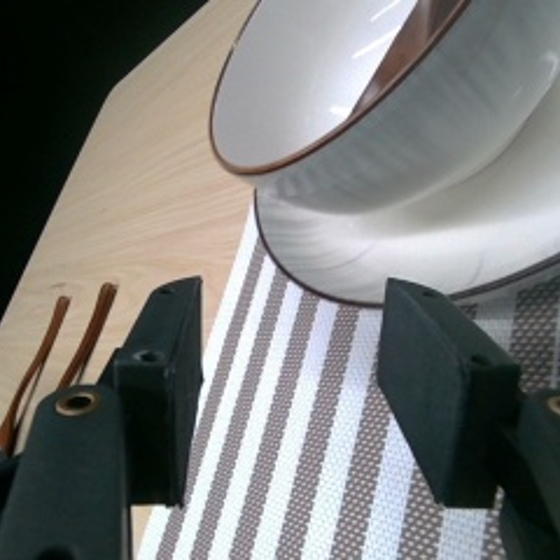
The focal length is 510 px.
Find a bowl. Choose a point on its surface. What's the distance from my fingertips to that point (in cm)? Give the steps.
Where the fingertips would meet: pixel (281, 309), depth ≈ 11.2 cm
Bowl: pixel (411, 96), depth ≈ 10.7 cm
Ahead = object depth − fingertip depth = 10.7 − 11.2 = -0.5 cm
Right of the fingertips ≈ 2.7 cm
Down from the fingertips ≈ -4.5 cm
Total distance = √(ahead² + right² + down²) = √((-0.5)² + 2.7² + (-4.5)²) = 5.3 cm
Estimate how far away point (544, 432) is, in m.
0.061
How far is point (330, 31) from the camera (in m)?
0.186
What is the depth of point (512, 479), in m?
0.066
